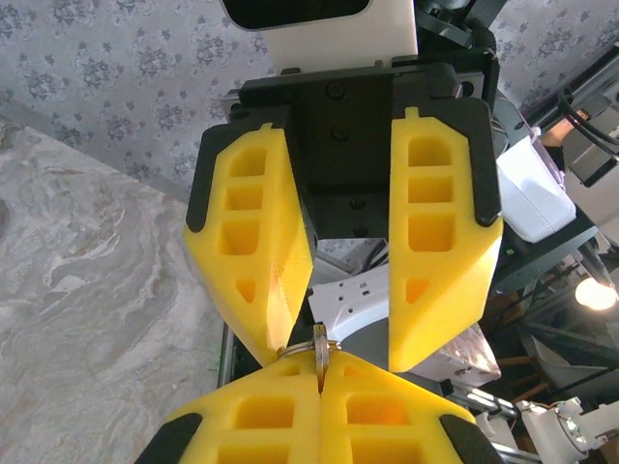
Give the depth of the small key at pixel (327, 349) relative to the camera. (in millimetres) 86 millimeters
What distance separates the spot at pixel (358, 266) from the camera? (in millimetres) 840 millimeters
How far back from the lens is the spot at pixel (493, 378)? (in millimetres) 853 millimeters
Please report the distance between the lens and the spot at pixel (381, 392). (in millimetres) 71 millimeters
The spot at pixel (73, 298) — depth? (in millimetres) 427 millimeters
